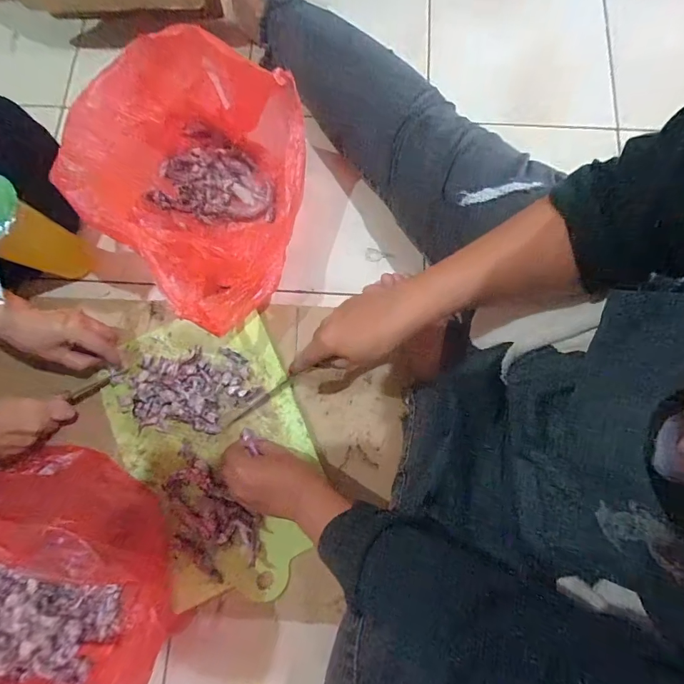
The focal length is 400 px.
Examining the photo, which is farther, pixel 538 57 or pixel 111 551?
pixel 538 57

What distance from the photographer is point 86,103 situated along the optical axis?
490 mm

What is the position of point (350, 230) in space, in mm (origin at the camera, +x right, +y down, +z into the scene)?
(14, -175, 623)

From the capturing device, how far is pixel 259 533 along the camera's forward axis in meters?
0.52

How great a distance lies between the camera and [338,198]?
631mm

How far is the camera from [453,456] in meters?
0.42

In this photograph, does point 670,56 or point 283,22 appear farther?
point 670,56

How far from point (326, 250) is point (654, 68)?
0.71m

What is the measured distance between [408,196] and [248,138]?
28.9cm

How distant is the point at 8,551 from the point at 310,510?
0.27 meters

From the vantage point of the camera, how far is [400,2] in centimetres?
77.7

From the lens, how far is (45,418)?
0.49 m

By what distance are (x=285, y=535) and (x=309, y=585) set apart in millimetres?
65

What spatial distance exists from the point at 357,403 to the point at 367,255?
0.22m

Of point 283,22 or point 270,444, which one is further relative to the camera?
point 283,22

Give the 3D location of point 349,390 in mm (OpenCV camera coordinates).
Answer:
(10, 66, 545)

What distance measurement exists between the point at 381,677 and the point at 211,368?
38.0 cm

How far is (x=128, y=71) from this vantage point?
0.49 m

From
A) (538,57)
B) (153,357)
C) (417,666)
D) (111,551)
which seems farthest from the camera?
(538,57)

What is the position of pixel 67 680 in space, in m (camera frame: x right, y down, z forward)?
(-0.303, 0.373, 0.439)

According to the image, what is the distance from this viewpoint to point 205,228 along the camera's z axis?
1.977 feet

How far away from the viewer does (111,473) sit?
50.9 centimetres

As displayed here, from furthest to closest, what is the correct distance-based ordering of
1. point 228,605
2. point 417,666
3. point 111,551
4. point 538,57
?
1. point 538,57
2. point 228,605
3. point 111,551
4. point 417,666
